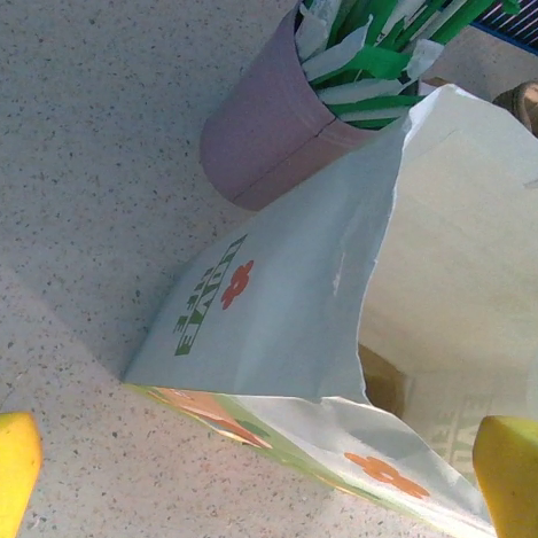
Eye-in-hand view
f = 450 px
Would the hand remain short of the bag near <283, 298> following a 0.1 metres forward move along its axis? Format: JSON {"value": false}
